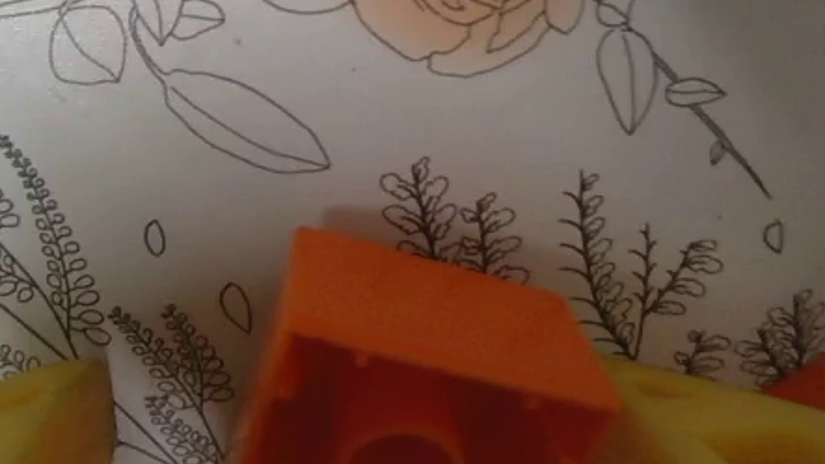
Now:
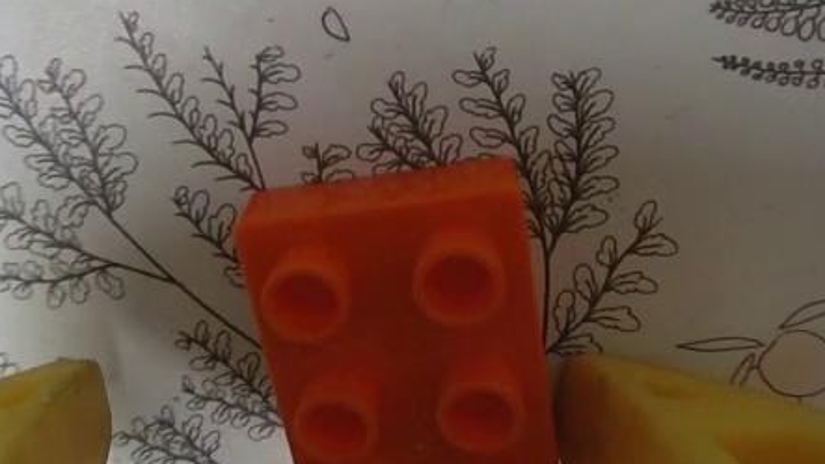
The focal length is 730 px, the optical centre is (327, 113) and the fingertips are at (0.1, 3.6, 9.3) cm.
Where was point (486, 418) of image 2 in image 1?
out of view
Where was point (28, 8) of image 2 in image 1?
[489, 139]
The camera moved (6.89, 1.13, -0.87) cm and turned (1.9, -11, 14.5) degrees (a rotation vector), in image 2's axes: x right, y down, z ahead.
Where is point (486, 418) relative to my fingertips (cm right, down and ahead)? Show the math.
Same point in image 1: out of view, so can't triangulate
Estimated depth ≈ 8.0 cm
Right of the camera = (x − centre x) × depth / focal length = (486 − 327) × 8.0 / 730 = 1.7 cm
Down from the camera = (y − centre y) × depth / focal length = (418 − 113) × 8.0 / 730 = 3.3 cm
From the fingertips = (right, down, depth) − fingertips = (1.7, 3.3, 8.0) − (0.1, 3.6, 9.3) = (1.6, -0.3, -1.3) cm
Between the fingers? yes
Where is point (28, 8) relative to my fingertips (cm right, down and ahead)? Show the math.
Same point in image 1: (489, 139)
Lens distortion: small
Without the rotation = (489, 139) rotated by (-1.9, 11, -14.5) degrees = (648, 103)
Disparity in x = 648 − 28 = 620 px
Pixels from centre = 648 − 327 = 321 px
Depth = (focal length × move right − pixels from centre × move ahead) / disparity = (730 × 6.89 − 321 × (-0.87)) / 620 = (5029.7 − (-279.27)) / 620 = 5308.97 / 620 = 8.6 cm
Right of the camera = (x − centre x) × depth / focal length = (28 − 327) × 8.6 / 730 = -3.5 cm
Down from the camera = (y − centre y) × depth / focal length = (8 − 113) × 8.6 / 730 = -1.2 cm
From the fingertips = (right, down, depth) − fingertips = (-3.5, -1.2, 8.6) − (0.1, 3.6, 9.3) = (-3.6, -4.8, -0.7) cm
Between the fingers? no
